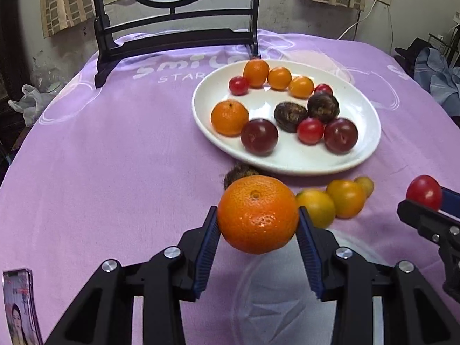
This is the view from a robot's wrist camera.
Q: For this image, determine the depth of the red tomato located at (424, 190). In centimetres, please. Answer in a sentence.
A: Relative to the camera, the red tomato located at (424, 190) sits at a depth of 11.4 cm.
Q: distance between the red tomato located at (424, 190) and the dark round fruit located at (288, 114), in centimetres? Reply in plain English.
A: Straight-line distance, the red tomato located at (424, 190) to the dark round fruit located at (288, 114): 17.6 cm.
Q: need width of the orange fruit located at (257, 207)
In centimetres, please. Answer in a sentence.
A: The estimated width of the orange fruit located at (257, 207) is 4.1 cm.
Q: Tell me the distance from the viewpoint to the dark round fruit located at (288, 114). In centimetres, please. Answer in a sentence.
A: The estimated depth of the dark round fruit located at (288, 114) from the camera is 25.3 cm.
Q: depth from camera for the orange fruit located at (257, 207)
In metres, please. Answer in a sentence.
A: Looking through the camera, the orange fruit located at (257, 207) is about 0.100 m away.
